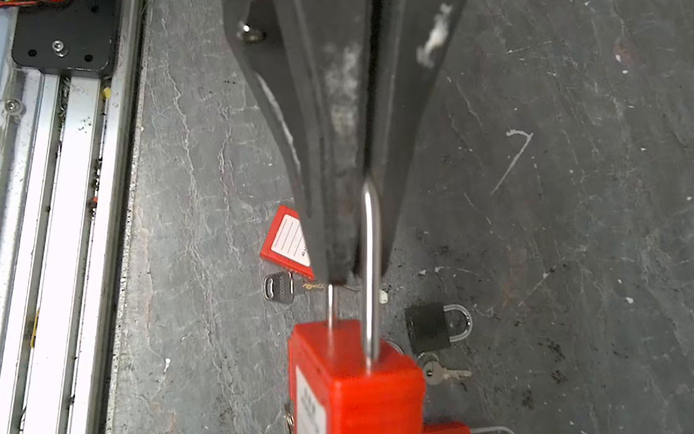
Prompt: Could you check if the point at x=653, y=339 is closer to the camera than 220 mm?
Response: no

Prompt: Could you check if the point at x=326, y=360 is closer to the camera than 140 mm?
Response: yes

Prompt: Could you check if the point at x=326, y=151 is closer to the camera than 70 mm?
Response: no

Prompt: Could you check if the point at x=555, y=63 is closer to the camera than 200 mm?
Response: no

Prompt: Could you check if the point at x=237, y=346 is closer to the camera than 100 mm?
Response: no

